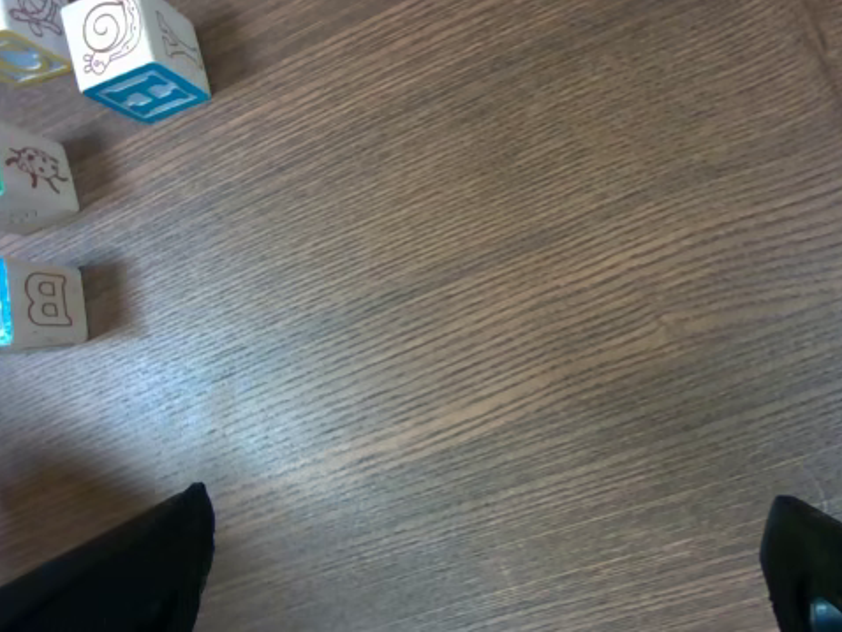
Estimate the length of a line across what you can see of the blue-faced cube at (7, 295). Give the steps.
True size ≈ 3.1 cm
Endpoints: (4, 259), (12, 350)
Size in the image = √((12 − 4)² + (350 − 259)²) = 91 px
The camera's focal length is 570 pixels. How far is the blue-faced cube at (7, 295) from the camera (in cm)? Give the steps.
Distance = focal length × true size ÷ size in the image = 570 × 3.1 ÷ 91 = 19.4 cm
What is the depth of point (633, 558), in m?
0.184
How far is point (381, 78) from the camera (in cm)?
20.5
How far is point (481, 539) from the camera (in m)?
0.191
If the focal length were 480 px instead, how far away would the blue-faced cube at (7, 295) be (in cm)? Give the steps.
Distance = focal length × true size ÷ size in the image = 480 × 3.1 ÷ 91 = 16.4 cm
